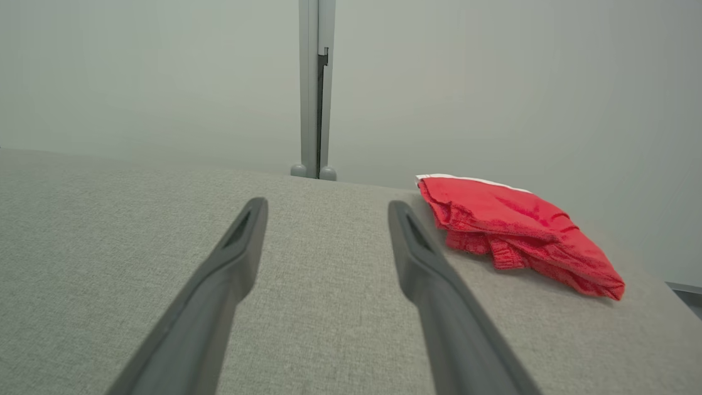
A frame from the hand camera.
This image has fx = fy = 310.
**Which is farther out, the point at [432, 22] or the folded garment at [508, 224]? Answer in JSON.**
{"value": "point at [432, 22]"}

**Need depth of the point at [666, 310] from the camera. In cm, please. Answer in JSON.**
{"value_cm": 27}

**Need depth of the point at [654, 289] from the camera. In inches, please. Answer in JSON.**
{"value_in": 12}

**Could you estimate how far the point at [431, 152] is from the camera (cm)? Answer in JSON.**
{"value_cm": 66}

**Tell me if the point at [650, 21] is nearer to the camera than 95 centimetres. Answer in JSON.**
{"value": true}

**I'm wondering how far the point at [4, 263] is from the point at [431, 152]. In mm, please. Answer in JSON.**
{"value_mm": 648}

